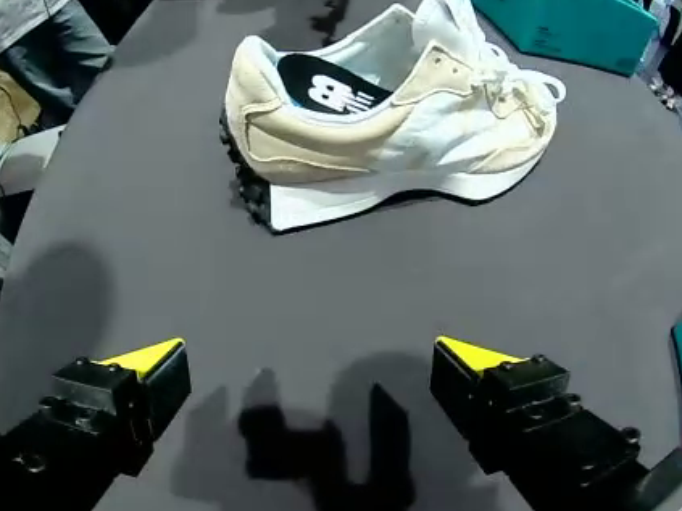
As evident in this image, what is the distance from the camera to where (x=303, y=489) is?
0.531 feet

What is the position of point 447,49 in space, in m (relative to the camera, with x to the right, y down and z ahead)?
(0.062, -0.112, 0.158)

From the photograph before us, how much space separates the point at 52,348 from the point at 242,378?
0.158 meters

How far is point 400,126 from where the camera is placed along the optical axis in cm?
18.0

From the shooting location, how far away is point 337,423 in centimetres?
18.2

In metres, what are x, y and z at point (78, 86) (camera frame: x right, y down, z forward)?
(-1.004, -0.634, 0.903)

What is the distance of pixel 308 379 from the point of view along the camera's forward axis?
19.3 centimetres

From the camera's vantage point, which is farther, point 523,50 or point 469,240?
point 523,50

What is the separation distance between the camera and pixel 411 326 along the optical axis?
21.0 cm

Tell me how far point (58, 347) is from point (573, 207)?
0.441m

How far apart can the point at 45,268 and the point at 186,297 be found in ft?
0.489

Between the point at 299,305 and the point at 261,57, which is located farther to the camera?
the point at 299,305

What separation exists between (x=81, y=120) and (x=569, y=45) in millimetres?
695

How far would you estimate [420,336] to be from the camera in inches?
8.15

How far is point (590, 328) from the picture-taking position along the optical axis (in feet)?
0.676

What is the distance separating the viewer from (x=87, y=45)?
79.2 cm

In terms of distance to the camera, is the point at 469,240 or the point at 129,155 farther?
the point at 129,155

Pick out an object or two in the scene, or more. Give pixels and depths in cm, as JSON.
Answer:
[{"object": "shoe", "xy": [394, 108], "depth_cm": 17.3}]
